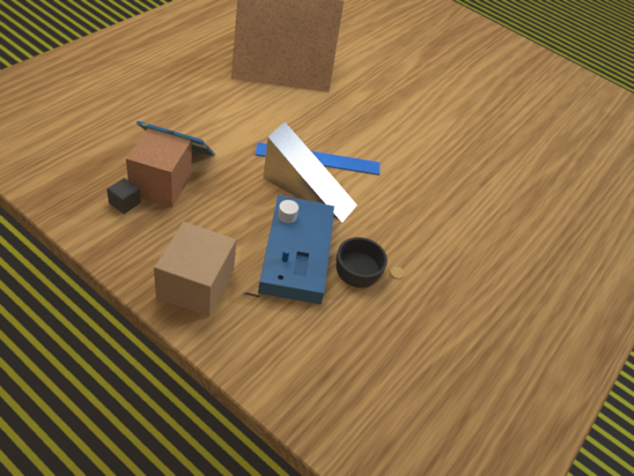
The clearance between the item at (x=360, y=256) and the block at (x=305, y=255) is 1.0 cm.
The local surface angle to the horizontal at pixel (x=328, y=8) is 72°.
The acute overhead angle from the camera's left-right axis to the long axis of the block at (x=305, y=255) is 84°.
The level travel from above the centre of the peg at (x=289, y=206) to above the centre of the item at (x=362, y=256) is 11.1 cm.
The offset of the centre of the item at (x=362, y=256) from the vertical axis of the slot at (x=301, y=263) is 7.7 cm.
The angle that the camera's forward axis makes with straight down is 42°.
